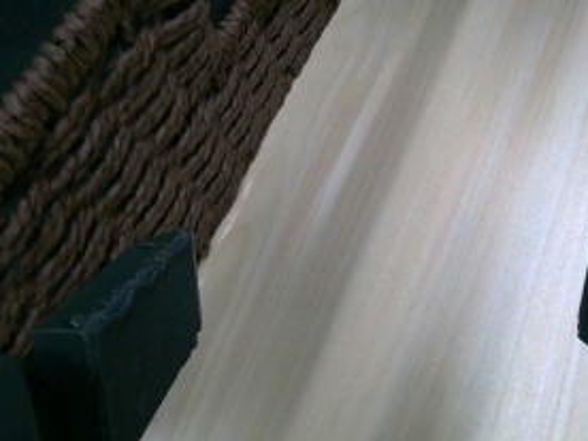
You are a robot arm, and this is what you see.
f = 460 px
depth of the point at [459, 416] ~175 mm
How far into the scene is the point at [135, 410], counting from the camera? ~73 mm
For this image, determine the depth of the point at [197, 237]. ~203 mm
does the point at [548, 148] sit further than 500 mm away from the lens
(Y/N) N
